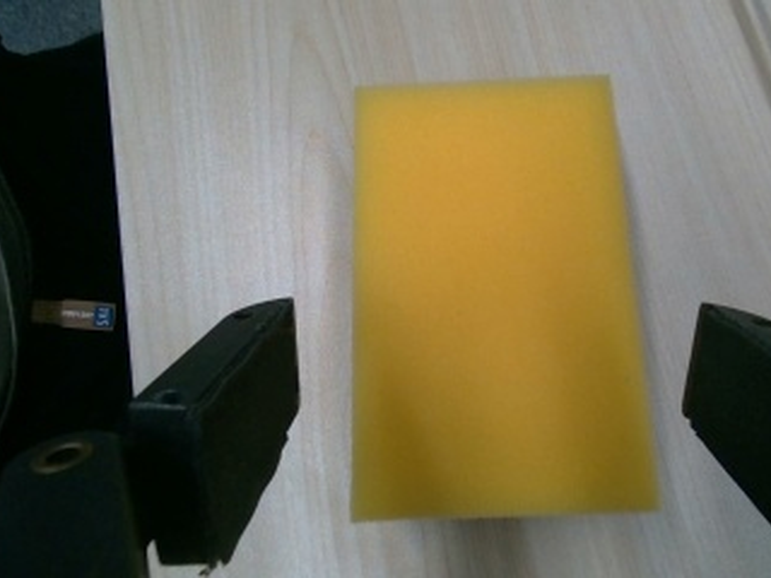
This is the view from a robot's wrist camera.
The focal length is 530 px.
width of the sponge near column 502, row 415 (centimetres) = 6.7
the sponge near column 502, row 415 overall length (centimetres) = 10.7
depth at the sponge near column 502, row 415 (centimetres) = 12.0
